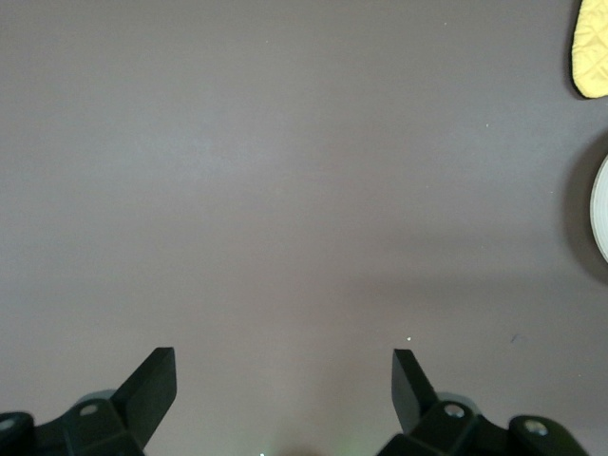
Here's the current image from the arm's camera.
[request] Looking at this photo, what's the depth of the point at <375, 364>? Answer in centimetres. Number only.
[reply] 67.5
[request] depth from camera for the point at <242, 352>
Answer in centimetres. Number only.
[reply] 68.2
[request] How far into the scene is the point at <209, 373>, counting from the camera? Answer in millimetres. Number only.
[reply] 690
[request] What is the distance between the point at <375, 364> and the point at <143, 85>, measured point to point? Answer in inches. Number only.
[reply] 25.3
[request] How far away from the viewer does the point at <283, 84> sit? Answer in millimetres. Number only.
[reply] 620
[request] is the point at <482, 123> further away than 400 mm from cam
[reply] yes
